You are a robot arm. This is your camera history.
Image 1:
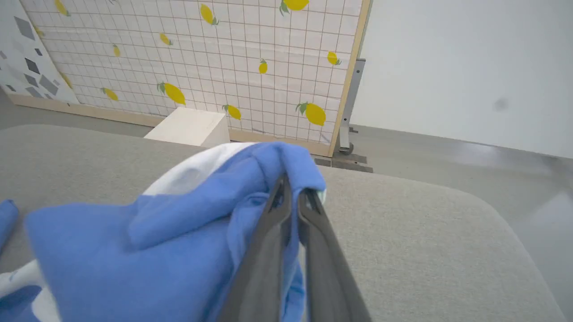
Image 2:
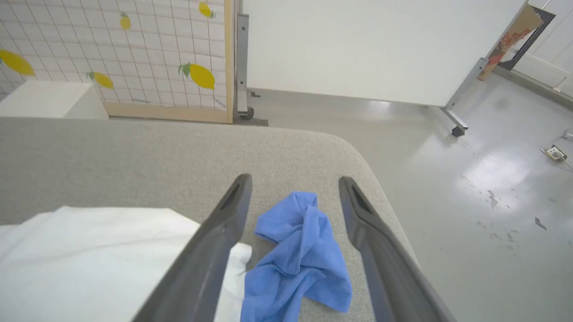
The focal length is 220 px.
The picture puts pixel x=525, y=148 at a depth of 1.193 meters.
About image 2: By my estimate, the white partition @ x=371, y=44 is 0.929 meters from the camera.
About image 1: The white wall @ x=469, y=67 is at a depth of 0.790 meters.
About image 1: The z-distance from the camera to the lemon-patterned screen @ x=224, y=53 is 0.764 meters.
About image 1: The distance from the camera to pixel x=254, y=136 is 0.978 meters.
